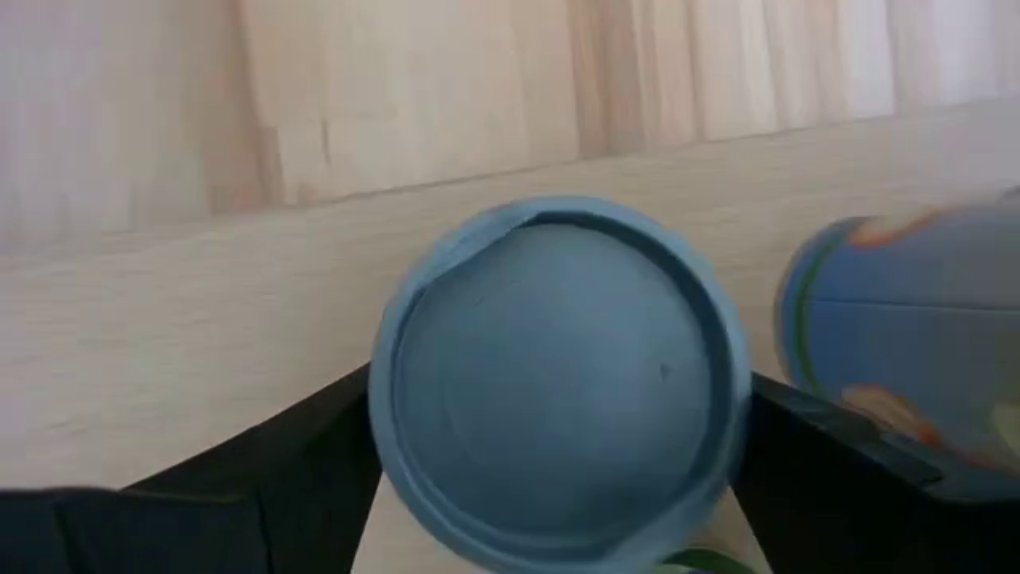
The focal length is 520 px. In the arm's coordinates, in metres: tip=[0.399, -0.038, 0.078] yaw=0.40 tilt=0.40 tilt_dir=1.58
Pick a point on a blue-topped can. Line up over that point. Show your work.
Blue-topped can: pixel (557, 423)
Going straight down, the gripper lands at: (555, 379)
Offset right in the image ≈ -0.006 m
Offset up in the image ≈ -0.004 m
Image right, in the arm's axes = (cos(yaw), sin(yaw)) = (cos(0.40), sin(0.40)) = (0.921, 0.389)
Image up, in the arm's axes = (-sin(yaw), cos(yaw)) = (-0.389, 0.921)
Move = offset right × image right + offset up × image up = -0.006 × (0.921, 0.389) + (-0.004) × (-0.389, 0.921) = (-0.004, -0.006) m
New position = tip + move = (0.399, -0.038) + (-0.004, -0.006) = (0.395, -0.044) m
Distance to move = √((-0.004)² + (-0.006)²) = 0.007 m
Lined up before the move (within 0.02 m)? 0.007 < 0.02, so yes
